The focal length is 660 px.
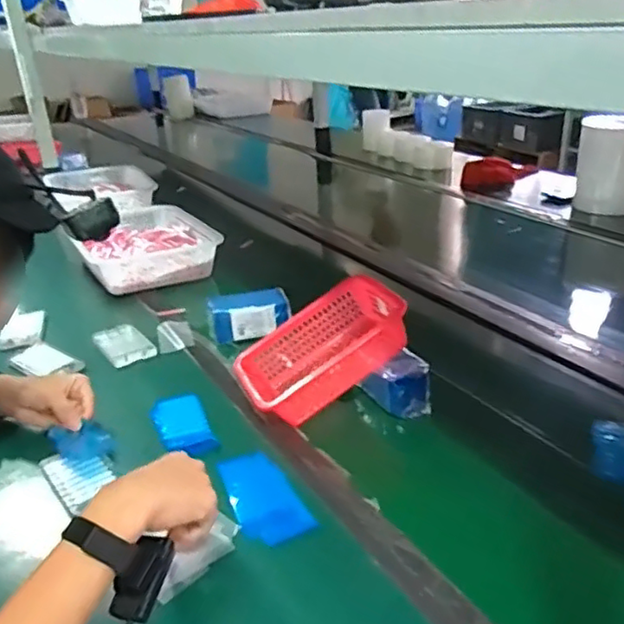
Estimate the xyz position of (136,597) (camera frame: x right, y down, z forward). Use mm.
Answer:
(-143, 233, 528)

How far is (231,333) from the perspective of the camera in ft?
3.461

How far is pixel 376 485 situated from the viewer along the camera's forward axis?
849 mm

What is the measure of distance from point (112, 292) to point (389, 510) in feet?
2.274

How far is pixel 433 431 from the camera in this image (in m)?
0.831

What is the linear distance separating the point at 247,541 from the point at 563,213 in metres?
1.333

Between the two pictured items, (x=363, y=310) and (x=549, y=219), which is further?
(x=549, y=219)

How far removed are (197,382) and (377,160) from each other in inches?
65.74

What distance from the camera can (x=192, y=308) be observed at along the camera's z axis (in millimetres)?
1333

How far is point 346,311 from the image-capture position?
932 mm

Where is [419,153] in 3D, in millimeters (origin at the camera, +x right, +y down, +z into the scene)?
(355, -522, 2183)

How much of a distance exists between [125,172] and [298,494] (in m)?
1.425

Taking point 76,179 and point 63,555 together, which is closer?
point 63,555

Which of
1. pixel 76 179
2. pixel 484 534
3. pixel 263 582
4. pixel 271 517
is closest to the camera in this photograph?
pixel 263 582

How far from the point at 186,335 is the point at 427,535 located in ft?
1.681

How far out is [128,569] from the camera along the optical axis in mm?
521

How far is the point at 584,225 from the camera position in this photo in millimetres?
1664

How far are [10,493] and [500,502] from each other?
55.9 centimetres

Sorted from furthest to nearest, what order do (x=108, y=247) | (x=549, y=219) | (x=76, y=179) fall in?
(x=76, y=179)
(x=549, y=219)
(x=108, y=247)

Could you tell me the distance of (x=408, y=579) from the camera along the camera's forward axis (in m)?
0.587

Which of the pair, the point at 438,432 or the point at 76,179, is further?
the point at 76,179

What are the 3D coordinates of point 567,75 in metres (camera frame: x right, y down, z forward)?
(0.942, -0.869, 2.440)

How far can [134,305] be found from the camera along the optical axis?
1.303 metres
